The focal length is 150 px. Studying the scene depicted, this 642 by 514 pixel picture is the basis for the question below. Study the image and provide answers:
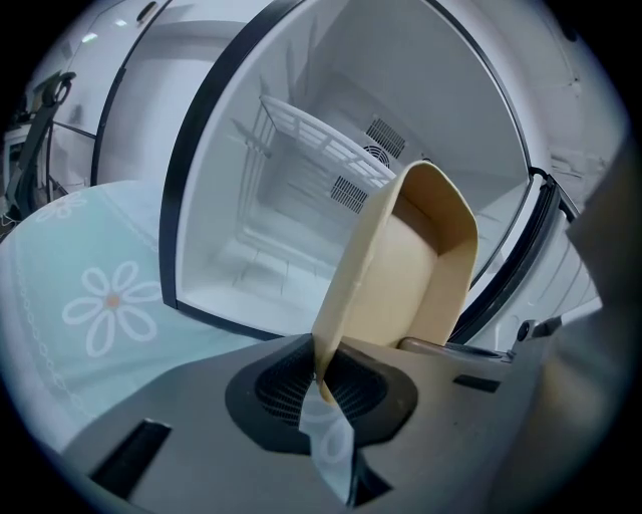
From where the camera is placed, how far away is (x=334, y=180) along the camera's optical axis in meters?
0.286

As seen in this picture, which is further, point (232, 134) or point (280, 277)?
point (280, 277)

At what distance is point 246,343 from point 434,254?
257 millimetres

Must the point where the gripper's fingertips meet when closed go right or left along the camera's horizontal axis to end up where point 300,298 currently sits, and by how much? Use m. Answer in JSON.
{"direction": "left", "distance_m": 0.042}

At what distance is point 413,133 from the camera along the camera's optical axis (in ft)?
0.799

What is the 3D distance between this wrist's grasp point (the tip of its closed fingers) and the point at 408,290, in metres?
0.086

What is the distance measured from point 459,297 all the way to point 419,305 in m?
0.043

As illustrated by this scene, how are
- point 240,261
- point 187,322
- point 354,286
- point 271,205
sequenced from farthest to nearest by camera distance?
point 271,205, point 240,261, point 187,322, point 354,286

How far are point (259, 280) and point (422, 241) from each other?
22.1 cm

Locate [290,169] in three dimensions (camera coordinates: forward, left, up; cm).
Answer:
(26.3, 5.9, 16.9)

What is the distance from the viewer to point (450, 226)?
0.413ft

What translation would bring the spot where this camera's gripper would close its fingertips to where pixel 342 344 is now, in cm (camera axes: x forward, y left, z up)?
(-2.6, -0.5, 0.0)

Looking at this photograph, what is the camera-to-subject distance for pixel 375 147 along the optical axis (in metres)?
0.255

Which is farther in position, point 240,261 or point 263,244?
point 263,244

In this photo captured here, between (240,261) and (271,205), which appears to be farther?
(271,205)

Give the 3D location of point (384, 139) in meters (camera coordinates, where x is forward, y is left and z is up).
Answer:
(0.250, -0.130, 0.243)

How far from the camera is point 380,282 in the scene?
0.426ft

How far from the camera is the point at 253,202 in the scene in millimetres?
273

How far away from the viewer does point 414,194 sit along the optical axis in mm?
123

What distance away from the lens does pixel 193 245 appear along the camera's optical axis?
0.386 ft

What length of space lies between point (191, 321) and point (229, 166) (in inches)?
7.70

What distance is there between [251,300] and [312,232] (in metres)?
0.203

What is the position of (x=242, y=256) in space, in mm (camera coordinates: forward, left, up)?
(237, 132, 2)

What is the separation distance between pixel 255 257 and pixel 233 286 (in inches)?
3.24

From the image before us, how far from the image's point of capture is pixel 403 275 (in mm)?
135

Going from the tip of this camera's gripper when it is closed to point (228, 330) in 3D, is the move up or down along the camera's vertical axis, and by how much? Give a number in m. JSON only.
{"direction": "down", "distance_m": 0.045}

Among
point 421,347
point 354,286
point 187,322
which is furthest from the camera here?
point 187,322
